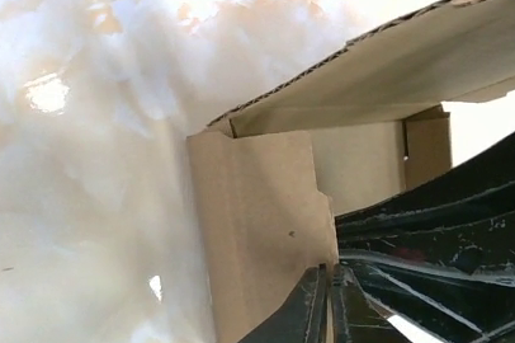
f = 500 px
1. How much reach is still needed along the approach axis to get level with the paper box at (265, 228) (millimetres)? Roughly is fine. Number only.
14
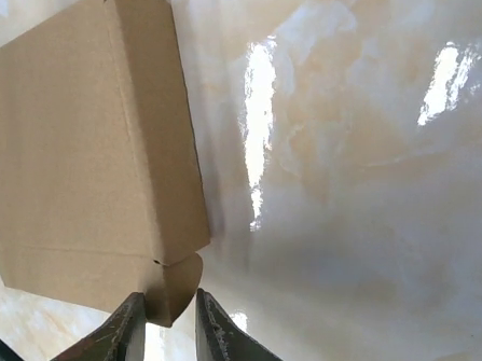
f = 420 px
2. How much reach is still needed along the approach axis to get level with the box at (73, 154) (millimetres)? Roughly is fine. Number only.
38
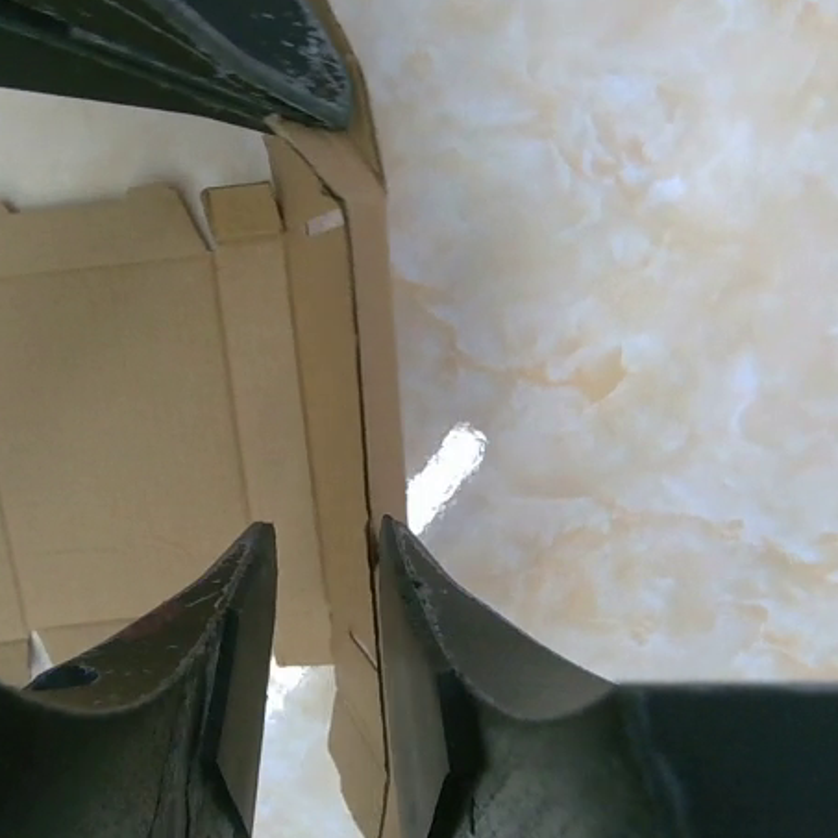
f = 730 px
3. How much reach is still needed along the approach axis to get level with the paper box at (87, 415) (millimetres)? Roughly is fine. Number only.
82
